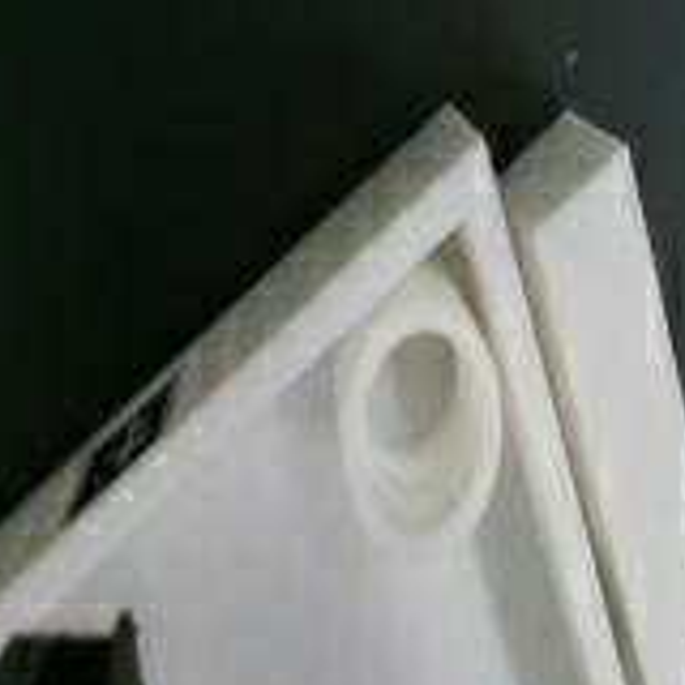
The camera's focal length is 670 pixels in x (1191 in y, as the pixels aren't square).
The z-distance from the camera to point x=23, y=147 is 14.9 cm.
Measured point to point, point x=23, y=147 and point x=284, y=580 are 8.1 cm apart.
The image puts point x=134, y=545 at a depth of 16.5 cm.
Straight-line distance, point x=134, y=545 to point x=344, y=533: 5.0 cm.
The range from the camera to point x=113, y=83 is 14.8 cm.
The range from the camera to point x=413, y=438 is 16.2 cm.
